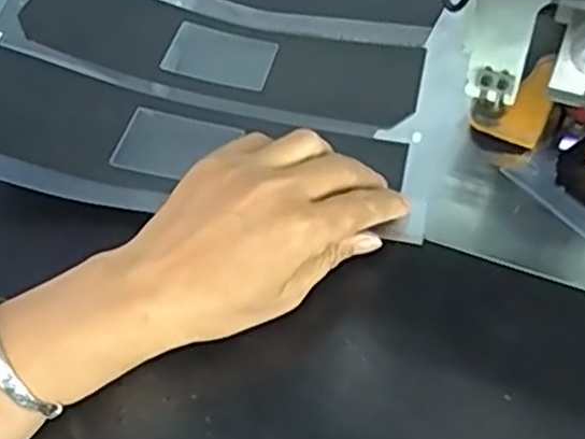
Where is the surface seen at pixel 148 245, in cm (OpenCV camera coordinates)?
(-6.9, 1.3, 35.3)

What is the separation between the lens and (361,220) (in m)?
0.370

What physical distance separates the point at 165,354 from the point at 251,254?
66 millimetres

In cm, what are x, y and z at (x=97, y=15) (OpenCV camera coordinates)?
(-13.1, -13.4, 50.8)

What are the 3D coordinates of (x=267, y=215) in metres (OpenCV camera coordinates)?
(-0.012, -0.001, 0.346)

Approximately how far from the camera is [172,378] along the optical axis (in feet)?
1.190

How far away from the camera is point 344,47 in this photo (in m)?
0.517

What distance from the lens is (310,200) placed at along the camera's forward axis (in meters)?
0.358

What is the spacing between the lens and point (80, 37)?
0.498 m

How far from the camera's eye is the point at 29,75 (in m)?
0.469

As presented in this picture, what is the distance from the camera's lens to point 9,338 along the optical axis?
0.322 m

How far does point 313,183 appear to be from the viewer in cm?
36.7

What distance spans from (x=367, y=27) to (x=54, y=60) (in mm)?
212

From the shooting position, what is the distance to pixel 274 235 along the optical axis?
34.2 cm

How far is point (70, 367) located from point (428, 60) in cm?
30.9

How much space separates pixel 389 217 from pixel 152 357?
13.9 centimetres
